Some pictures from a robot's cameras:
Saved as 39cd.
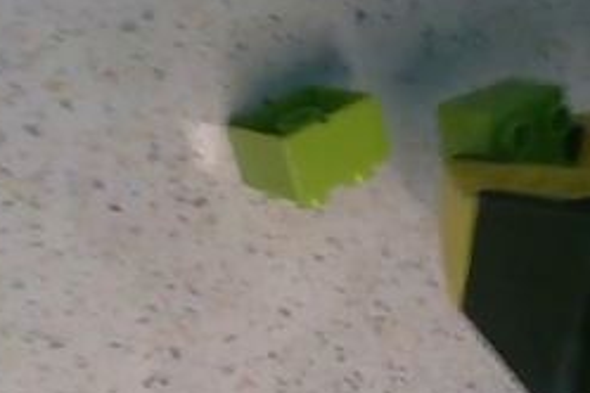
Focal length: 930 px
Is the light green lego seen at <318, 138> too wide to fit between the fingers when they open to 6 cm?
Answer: No
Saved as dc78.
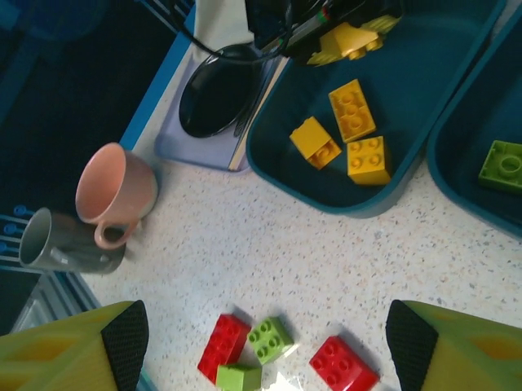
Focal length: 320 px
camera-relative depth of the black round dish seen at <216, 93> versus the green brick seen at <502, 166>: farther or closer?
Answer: Farther
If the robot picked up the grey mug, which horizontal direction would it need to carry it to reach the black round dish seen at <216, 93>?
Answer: Right
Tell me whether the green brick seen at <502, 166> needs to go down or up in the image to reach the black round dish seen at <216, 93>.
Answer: Up
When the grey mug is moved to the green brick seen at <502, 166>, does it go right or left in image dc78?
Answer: Right
